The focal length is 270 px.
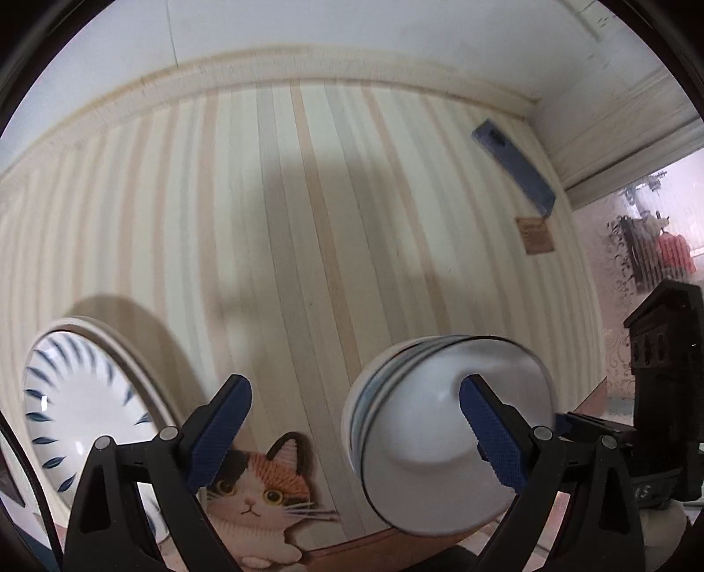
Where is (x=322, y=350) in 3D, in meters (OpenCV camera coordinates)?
(-0.023, 0.037, 0.195)

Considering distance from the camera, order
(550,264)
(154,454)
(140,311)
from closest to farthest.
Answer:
(154,454), (140,311), (550,264)

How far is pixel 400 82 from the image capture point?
0.26 meters

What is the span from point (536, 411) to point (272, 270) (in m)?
0.20

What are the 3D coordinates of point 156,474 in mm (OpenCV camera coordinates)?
(-51, 45, 44)

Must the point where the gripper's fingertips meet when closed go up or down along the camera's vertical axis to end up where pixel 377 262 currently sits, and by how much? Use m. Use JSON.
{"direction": "up", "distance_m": 0.065}

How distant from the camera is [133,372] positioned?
0.12 metres

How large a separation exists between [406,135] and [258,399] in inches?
11.21

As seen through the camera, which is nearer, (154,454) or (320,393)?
(154,454)

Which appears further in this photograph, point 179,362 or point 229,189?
point 229,189

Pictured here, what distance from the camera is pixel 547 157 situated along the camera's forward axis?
328 mm

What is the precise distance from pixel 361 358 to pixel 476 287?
0.425 feet

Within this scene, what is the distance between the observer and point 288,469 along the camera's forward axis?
173 mm

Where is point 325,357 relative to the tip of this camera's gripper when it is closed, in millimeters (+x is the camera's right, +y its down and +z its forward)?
(-20, 7, 64)

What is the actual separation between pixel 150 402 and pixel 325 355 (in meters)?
0.13

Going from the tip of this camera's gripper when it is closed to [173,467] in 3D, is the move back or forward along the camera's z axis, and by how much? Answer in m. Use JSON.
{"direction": "back", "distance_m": 0.081}

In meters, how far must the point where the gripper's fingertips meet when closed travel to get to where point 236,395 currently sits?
0.06

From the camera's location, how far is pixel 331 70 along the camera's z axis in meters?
0.22

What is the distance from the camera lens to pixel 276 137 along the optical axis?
0.686 feet

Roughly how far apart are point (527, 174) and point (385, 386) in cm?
35.8

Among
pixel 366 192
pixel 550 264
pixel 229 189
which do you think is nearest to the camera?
pixel 229 189

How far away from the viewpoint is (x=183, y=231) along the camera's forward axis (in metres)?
0.18

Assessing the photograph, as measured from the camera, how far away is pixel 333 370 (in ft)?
0.64

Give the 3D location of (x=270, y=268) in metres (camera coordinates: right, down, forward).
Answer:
(-0.062, -0.023, 0.193)

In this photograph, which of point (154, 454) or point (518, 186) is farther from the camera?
point (518, 186)

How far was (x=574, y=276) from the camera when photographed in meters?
0.29

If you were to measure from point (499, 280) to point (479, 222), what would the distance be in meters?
0.06
